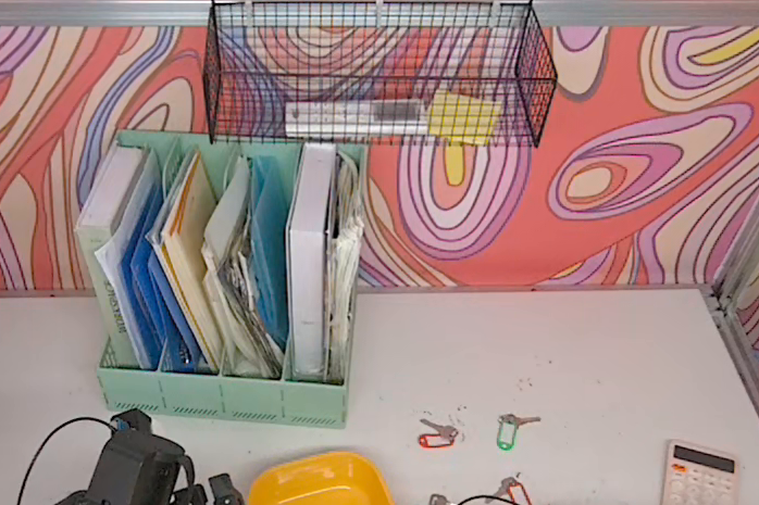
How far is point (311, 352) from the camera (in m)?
1.07
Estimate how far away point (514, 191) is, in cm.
114.2
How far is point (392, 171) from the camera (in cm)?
111.0
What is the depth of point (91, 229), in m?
0.93
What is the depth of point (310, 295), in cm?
99.4
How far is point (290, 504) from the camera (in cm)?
99.3
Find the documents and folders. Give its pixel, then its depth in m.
(209, 265), 0.946 m
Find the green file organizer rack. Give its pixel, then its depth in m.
(124, 386), 1.047 m
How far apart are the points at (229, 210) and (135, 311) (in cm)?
17.3
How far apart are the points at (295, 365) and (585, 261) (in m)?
0.50
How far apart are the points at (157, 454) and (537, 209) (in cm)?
76.8
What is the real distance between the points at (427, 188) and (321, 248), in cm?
27.8
